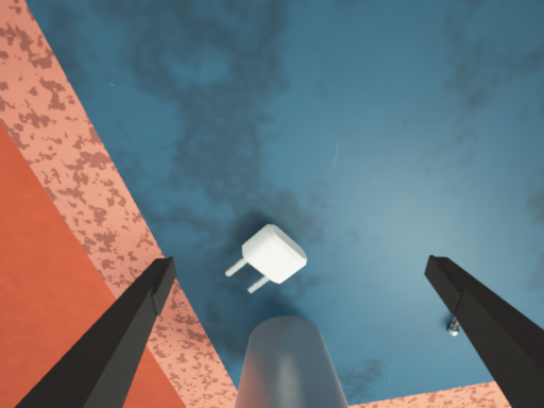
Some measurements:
- How much does the wrist need to advance for the fingertips to be even with the cup at x=288, y=368? Round it.
- 3 cm
- How much does the wrist need to advance for the fingertips to be even with the charger at x=270, y=256? Round it.
- 6 cm
- How much does the wrist need to advance for the fingertips to be even with the point at x=343, y=226? Round it.
- 8 cm
- How much does the wrist need to advance for the fingertips to be even with the point at x=413, y=318? Round it.
- 8 cm
- How much does the wrist need to advance for the fingertips to be even with the point at x=394, y=221? Round it.
- 8 cm
- To center the gripper's aim on the cup at x=288, y=368, which vertical direction in the camera picture?
- Down
- From the camera's perspective on the wrist, up or down to point at the point at x=413, y=318?
- Down
- Give the horizontal offset in the image from the fingertips to the charger at x=270, y=256. Round it.
- Left by 1 cm
